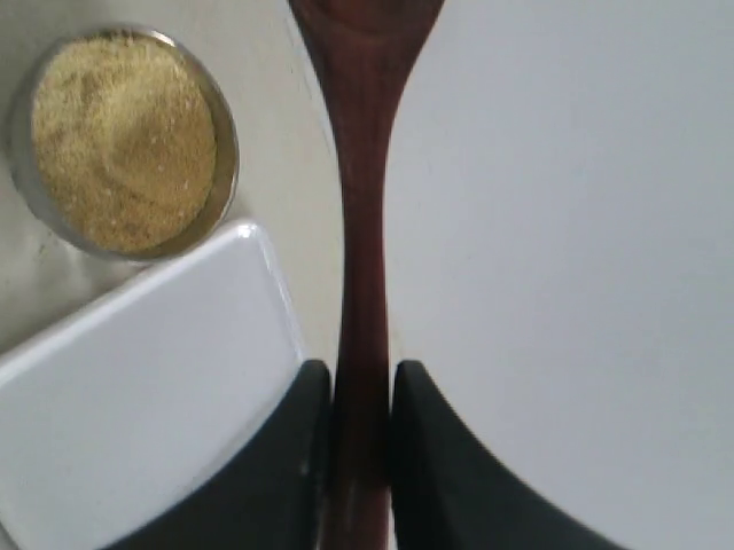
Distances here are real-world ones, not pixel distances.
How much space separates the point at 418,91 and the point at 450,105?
0.105ft

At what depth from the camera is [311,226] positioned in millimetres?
555

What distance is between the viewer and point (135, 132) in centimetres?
35.3

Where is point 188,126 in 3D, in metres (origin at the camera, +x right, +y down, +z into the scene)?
(-0.115, -0.082, 0.373)

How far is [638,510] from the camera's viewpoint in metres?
0.634

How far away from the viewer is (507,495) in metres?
0.072

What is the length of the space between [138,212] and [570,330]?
1.329ft

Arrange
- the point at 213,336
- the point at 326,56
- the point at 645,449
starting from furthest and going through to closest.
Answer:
1. the point at 645,449
2. the point at 213,336
3. the point at 326,56

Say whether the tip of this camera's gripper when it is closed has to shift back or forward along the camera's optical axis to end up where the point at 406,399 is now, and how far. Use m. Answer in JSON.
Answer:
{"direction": "back", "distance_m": 0.022}

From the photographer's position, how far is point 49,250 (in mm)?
343

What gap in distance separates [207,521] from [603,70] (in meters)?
0.430

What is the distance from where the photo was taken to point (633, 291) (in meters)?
0.491

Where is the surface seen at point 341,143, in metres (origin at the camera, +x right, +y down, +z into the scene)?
(-0.004, -0.021, 0.108)

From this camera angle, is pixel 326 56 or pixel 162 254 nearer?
pixel 326 56

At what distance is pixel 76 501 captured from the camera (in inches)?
13.99

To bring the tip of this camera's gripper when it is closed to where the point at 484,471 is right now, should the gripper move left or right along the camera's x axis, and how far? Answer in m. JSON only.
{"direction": "right", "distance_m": 0.017}

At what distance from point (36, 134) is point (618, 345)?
49.1 cm

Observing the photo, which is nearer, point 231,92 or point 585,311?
point 231,92

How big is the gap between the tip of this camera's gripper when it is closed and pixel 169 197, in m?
0.282

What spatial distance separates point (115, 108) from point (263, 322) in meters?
0.226

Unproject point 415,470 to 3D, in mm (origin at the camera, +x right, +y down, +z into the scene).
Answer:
(8, 32, 83)

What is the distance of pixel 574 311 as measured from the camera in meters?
0.534

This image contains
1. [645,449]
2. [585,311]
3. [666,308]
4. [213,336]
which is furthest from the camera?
[645,449]

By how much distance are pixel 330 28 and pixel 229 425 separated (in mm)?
415

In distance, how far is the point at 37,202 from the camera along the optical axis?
28.7cm

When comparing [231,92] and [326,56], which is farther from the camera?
[231,92]

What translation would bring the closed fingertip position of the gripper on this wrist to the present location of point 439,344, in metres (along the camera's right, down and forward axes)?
(0.088, 0.076, 0.534)
